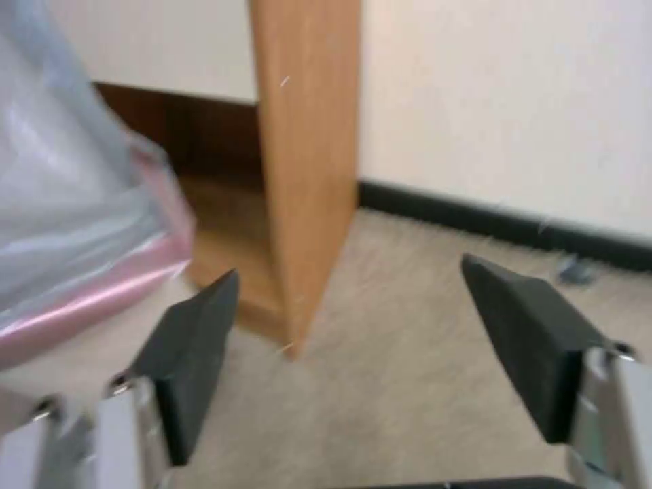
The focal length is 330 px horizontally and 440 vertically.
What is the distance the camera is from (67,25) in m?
0.371
